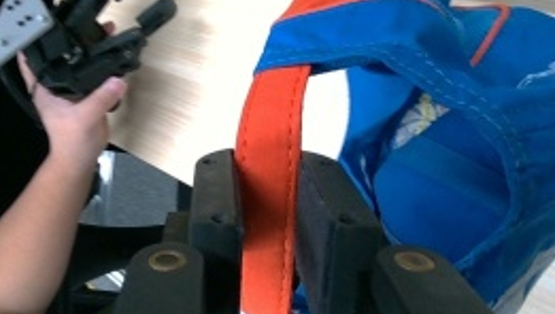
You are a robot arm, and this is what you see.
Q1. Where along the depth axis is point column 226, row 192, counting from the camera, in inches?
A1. 3.4 inches

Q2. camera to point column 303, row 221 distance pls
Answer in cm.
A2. 9.6 centimetres

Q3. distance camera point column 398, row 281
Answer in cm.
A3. 7.0 centimetres

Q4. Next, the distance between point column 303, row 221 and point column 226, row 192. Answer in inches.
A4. 0.7 inches

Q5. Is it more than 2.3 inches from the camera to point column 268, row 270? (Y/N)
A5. Y

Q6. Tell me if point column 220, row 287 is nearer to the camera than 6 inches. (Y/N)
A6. Y

